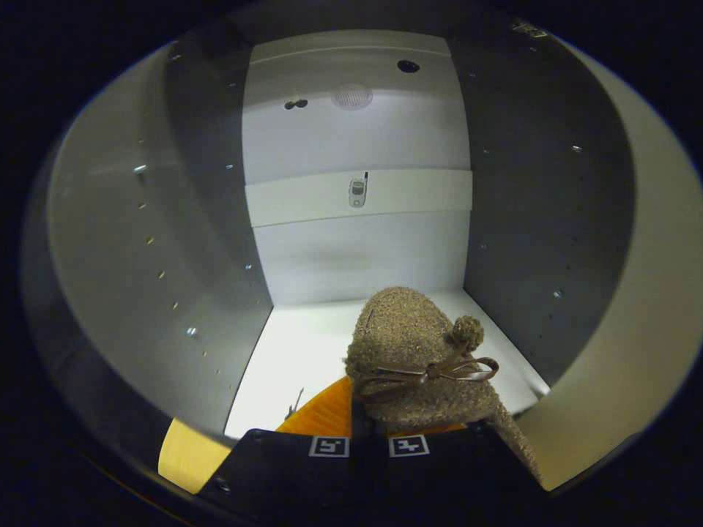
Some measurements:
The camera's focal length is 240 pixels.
- Which is further into the scene, the open white shoe cabinet located at (205, 241) or the cell phone located at (357, 192)?
- the cell phone
- Which is further into the scene, the white rail located at (425, 192) or pixel (521, 347)?
- the white rail located at (425, 192)
- Which is further into the scene, pixel (268, 394) or pixel (353, 122)?
- pixel (353, 122)
- Which is further into the scene, pixel (343, 233) or pixel (248, 344)?
- pixel (343, 233)
- Quick one: depth of pixel (281, 112) in mm?
- 266 millimetres
- What's the distance from my viewpoint to pixel (313, 337) in mm?
- 304 millimetres
- distance from the open white shoe cabinet located at (205, 241) to the white rail located at (425, 192) in mm?
- 288 millimetres
- what's the real distance pixel (343, 233) to the cell phone located at (357, 192)
Use mm.
- 70 millimetres
